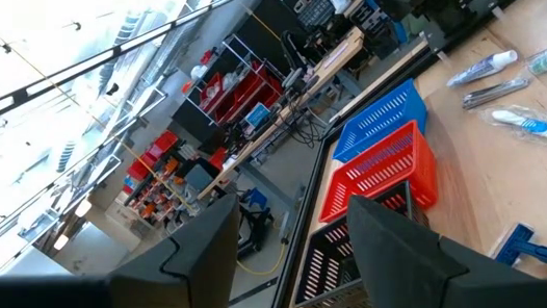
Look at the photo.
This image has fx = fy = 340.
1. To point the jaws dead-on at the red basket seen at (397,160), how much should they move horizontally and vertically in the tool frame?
17.2 cm right / 11.2 cm down.
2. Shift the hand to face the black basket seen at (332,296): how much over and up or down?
5.6 cm right / 19.0 cm down.
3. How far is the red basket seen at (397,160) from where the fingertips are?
39.4 cm.
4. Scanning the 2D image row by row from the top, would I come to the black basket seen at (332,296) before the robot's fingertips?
No.
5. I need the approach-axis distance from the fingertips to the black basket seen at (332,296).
16.8 cm.
